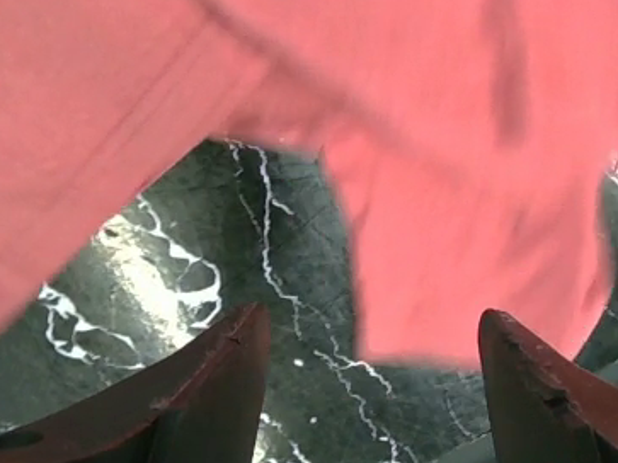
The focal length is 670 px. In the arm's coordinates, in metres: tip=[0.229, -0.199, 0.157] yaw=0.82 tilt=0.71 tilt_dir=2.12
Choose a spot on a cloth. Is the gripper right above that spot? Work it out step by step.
Cloth: at (460, 12)
Spot straight below the gripper: (301, 223)
Error right in the image ≈ 0.068 m
Error up in the image ≈ 0.090 m
Image right, in the arm's axes = (cos(yaw), sin(yaw)) = (cos(0.82), sin(0.82)) = (0.682, 0.731)
Image up, in the arm's axes = (-sin(yaw), cos(yaw)) = (-0.731, 0.682)
Move = error right × image right + error up × image up = 0.068 × (0.682, 0.731) + 0.090 × (-0.731, 0.682) = (-0.019, 0.111) m
Target = tip + move = (0.229, -0.199) + (-0.019, 0.111) = (0.210, -0.088) m
Distance to move = √((-0.019)² + 0.111²) = 0.113 m
Lined up (within 0.02 m)? 0.113 ≥ 0.02, so no
